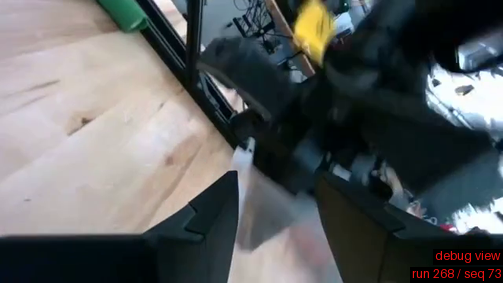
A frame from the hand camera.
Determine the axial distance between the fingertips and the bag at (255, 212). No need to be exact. approx. 0.04 meters
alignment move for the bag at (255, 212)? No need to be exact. 0.01 meters to the left / 0.05 meters down
